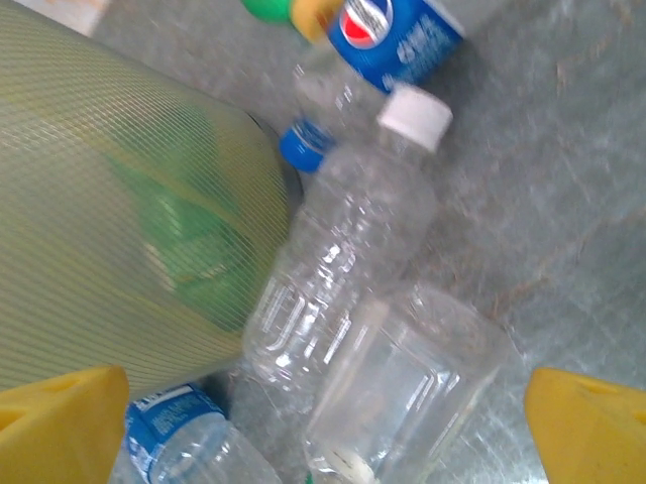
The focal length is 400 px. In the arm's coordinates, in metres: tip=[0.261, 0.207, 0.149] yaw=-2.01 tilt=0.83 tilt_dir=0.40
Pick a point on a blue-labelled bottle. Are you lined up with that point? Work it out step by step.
Blue-labelled bottle: at (396, 41)
Where the gripper would land if lowered straight down: (484, 326)
Gap right in the image ~ -0.023 m
Gap up in the image ~ 0.128 m
Image right, in the arm's axes = (cos(yaw), sin(yaw)) = (cos(-2.01), sin(-2.01)) = (-0.425, -0.905)
Image up, in the arm's axes = (-sin(yaw), cos(yaw)) = (0.905, -0.425)
Move = gap right * image right + gap up * image up = -0.023 * (-0.425, -0.905) + 0.128 * (0.905, -0.425) = (0.126, -0.034) m
Target = tip + move = (0.261, 0.207) + (0.126, -0.034) = (0.387, 0.173) m
Length of the move = sqrt(0.126**2 + (-0.034)**2) = 0.131 m
Lined up (within 0.02 m)? 0.131 >= 0.02, so no
